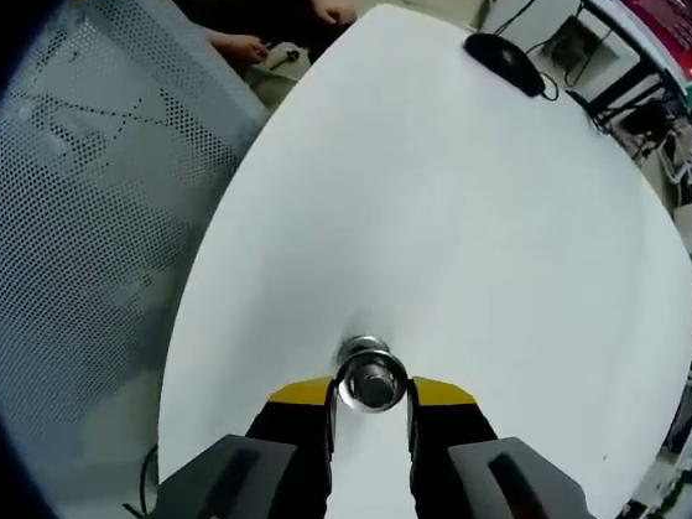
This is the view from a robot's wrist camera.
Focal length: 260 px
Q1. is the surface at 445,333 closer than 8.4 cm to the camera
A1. no

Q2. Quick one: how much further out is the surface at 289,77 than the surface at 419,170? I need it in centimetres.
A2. 99.6

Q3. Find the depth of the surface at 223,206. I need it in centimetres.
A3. 19.0

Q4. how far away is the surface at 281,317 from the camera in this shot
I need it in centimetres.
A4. 18.1

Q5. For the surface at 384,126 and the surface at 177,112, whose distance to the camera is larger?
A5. surface at 384,126

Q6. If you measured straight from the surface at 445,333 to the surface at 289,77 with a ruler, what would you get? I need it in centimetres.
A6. 153.5

